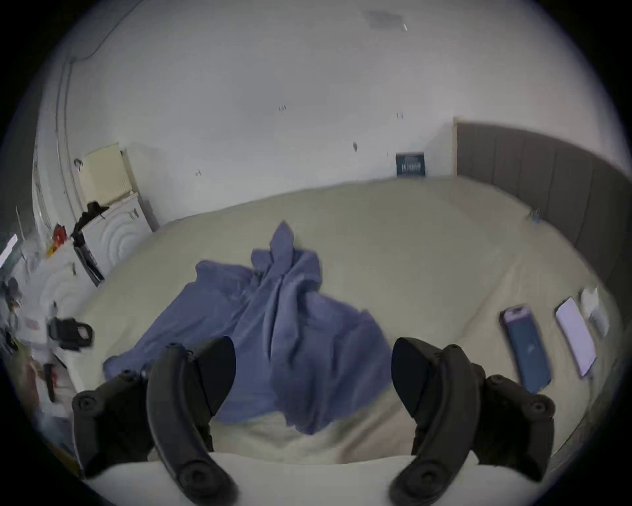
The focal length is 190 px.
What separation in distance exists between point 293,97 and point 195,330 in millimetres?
1082

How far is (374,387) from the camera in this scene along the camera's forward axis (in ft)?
0.589

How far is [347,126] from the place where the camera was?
84.3 cm

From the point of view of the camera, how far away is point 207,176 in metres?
0.987

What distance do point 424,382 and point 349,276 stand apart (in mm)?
302

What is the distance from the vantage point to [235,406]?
177 mm

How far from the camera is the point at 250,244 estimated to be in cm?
56.0

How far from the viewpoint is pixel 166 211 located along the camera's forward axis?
1112 millimetres

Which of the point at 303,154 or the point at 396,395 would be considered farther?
the point at 303,154

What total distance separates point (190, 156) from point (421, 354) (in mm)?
1361

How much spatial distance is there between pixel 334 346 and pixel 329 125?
1.010 metres

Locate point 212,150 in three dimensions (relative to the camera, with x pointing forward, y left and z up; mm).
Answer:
(900, 617, 614)

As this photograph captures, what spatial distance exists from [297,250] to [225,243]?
317mm

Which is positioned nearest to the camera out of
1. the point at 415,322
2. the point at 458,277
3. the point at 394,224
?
the point at 415,322

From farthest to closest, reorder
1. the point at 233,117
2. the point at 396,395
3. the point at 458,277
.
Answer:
the point at 233,117 → the point at 458,277 → the point at 396,395

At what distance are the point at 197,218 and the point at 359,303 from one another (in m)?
1.147

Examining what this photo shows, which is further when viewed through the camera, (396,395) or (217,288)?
(217,288)

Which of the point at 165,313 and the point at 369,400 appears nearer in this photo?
the point at 369,400

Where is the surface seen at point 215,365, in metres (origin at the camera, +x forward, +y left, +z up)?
(0.075, 0.051, -0.057)

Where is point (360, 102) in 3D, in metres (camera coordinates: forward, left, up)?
(0.762, -0.234, 0.799)

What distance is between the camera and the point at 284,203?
2.888 ft

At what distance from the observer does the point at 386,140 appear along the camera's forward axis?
0.870 metres

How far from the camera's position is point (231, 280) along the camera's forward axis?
375mm
